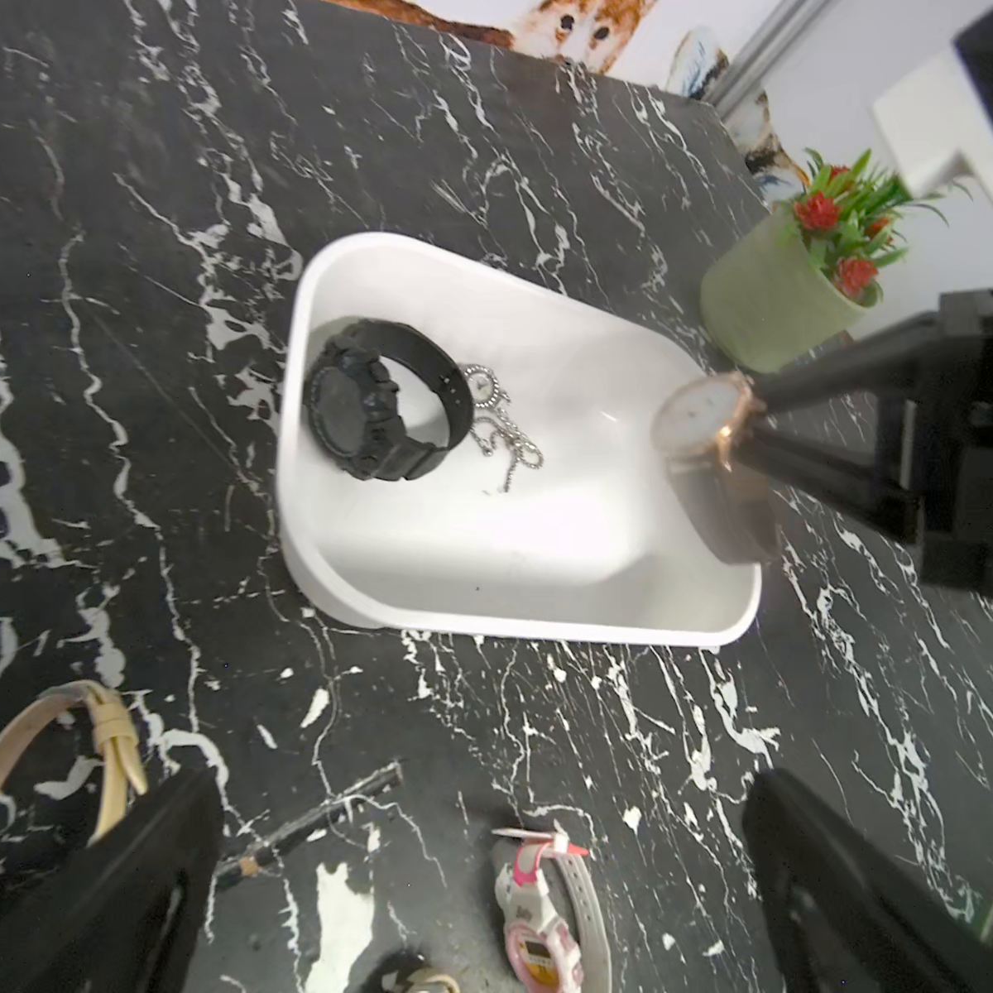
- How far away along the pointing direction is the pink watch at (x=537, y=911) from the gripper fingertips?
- 5.9 centimeters
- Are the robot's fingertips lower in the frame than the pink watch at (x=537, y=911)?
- No
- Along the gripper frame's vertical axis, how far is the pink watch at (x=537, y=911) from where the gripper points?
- 14.7 centimeters down
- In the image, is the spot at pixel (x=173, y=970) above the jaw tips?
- No
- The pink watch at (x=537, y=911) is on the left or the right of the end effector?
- Right
